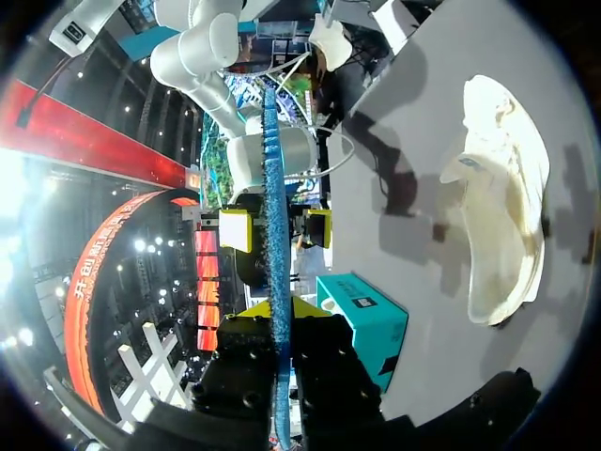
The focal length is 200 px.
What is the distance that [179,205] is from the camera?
5.764 m

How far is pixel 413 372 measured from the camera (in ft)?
0.981

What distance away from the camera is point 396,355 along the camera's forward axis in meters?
0.368

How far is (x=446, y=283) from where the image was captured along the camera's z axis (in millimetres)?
265

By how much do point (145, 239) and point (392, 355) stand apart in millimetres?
5632

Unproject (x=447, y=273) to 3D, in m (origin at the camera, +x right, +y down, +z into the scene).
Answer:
(0.269, 0.086, 0.265)

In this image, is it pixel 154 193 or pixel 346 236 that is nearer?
pixel 346 236

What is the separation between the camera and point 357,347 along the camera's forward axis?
1.152ft

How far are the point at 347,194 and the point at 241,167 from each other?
0.536 meters

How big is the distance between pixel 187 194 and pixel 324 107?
487.2 centimetres

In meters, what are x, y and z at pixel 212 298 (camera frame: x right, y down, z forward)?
(-2.836, 2.554, 6.195)

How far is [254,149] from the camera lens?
0.307 meters

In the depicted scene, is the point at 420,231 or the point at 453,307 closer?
the point at 453,307

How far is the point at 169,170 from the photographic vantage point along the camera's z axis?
15.805 ft

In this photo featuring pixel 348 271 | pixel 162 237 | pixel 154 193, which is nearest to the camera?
pixel 348 271

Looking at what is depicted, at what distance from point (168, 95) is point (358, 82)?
5912 mm

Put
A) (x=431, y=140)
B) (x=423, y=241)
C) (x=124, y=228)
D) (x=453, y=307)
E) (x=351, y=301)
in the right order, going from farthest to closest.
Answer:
(x=124, y=228)
(x=351, y=301)
(x=423, y=241)
(x=431, y=140)
(x=453, y=307)

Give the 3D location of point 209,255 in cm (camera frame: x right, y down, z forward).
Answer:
(-287.1, 102.6, 631.3)

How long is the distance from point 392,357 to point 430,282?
0.225m

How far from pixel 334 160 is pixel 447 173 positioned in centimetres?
65.3

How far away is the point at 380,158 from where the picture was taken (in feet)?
1.582

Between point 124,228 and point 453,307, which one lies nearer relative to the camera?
point 453,307

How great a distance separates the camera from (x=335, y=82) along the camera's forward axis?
8.101ft
